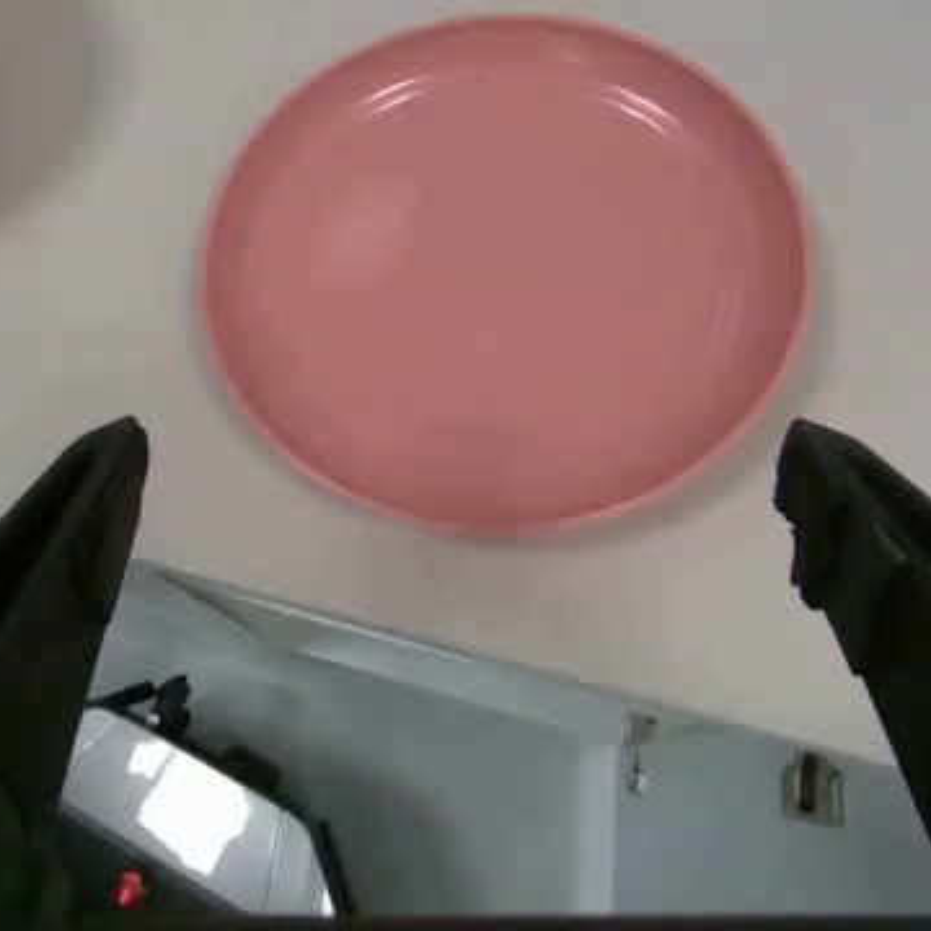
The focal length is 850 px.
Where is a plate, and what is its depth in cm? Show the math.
Pixel: (508, 259)
Edges: (205, 274), (810, 274)
Apparent size = 810 - 205 = 605 px
True size ≈ 16.8 cm
Distance from the camera = focal length * true size / apparent size = 850 * 16.8 / 605 = 23.6 cm
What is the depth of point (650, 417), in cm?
23.2
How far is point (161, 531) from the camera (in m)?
0.238
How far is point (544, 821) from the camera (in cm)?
89.2
